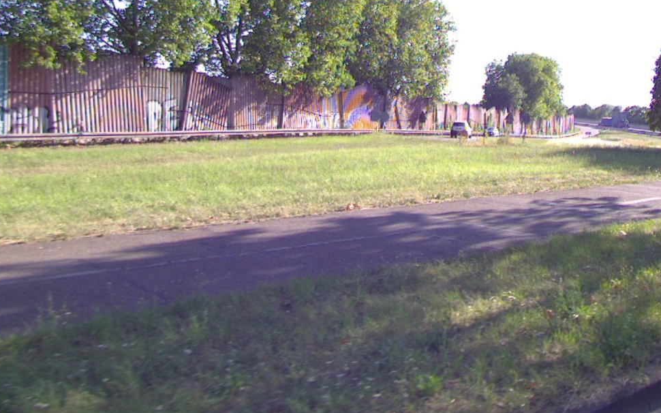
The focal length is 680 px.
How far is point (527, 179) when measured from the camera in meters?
16.3

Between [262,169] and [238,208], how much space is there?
26.0 ft

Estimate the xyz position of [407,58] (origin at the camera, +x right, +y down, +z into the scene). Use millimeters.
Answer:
(8349, -15429, 71684)

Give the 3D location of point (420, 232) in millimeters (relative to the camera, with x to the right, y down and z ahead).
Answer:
(1212, 329, 9153)

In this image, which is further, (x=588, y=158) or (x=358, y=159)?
(x=588, y=158)

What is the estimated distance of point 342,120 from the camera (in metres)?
63.9

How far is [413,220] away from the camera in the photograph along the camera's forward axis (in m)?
10.0

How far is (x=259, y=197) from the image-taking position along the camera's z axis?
12.0 m

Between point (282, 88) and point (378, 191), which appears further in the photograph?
point (282, 88)

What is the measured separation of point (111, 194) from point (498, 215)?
7261 mm

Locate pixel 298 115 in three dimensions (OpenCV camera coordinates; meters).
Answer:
(-2.65, -7.31, 56.21)

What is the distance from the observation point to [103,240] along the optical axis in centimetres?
837

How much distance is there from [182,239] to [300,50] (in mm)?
43770

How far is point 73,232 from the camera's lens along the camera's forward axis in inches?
344

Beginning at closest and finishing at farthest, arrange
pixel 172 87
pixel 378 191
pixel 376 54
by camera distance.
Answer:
pixel 378 191 → pixel 172 87 → pixel 376 54

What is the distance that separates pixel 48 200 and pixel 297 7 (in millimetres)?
39635

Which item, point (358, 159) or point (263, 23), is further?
point (263, 23)

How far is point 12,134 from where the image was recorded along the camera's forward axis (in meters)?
31.9

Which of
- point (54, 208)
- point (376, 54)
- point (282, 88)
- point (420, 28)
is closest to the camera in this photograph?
point (54, 208)

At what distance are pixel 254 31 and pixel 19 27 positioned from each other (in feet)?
69.0

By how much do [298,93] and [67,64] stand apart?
76.9ft

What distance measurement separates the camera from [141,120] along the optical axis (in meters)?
40.3

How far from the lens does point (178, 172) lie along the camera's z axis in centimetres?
1759
